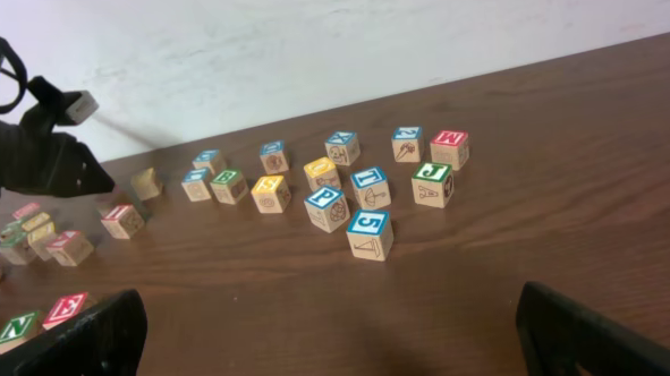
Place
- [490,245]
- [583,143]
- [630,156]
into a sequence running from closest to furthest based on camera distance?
[490,245], [630,156], [583,143]

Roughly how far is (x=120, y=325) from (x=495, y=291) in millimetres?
250

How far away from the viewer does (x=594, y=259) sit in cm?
26.7

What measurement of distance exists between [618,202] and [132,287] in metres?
0.45

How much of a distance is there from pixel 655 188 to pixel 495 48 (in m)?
0.33

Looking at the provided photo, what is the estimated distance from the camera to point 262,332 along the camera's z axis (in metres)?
0.28

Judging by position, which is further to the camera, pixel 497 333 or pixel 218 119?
pixel 218 119

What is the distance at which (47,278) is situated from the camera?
410mm

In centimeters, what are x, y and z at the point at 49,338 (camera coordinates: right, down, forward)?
(-5.3, 2.8, 6.6)

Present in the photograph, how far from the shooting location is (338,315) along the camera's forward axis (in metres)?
0.28

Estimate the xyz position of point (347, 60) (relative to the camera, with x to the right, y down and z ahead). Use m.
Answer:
(0.019, -0.197, 0.568)

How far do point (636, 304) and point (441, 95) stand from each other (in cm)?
38.2

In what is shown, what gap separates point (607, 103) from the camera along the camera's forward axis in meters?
0.43

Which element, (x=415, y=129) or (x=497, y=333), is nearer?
(x=497, y=333)

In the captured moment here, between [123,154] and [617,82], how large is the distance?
2.519ft

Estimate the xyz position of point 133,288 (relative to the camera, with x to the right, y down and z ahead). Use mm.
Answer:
(-202, 100, 360)

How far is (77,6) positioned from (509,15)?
62.8 centimetres

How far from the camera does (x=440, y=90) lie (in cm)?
56.8

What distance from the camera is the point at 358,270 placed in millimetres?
311

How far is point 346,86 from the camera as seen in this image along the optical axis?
591 mm

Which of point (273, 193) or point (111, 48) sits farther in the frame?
point (111, 48)

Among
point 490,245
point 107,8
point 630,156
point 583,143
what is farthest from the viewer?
point 107,8

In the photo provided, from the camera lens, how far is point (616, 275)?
0.25 m
